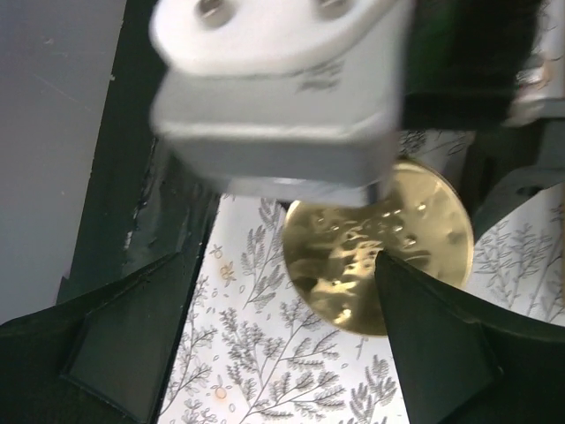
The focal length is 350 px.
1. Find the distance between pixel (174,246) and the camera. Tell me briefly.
27.2cm from the camera.
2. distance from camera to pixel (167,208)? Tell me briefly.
Looks like 26.9cm.
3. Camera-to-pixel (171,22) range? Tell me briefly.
5.9cm or so.
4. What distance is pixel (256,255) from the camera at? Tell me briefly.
About 24.4cm from the camera.
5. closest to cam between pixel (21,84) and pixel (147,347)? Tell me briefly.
Pixel (147,347) is in front.
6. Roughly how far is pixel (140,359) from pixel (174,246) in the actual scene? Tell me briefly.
That's roughly 17.5cm.
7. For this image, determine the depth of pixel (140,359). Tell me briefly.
Estimated at 10.3cm.
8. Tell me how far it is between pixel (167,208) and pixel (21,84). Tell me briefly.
Roughly 18.9cm.
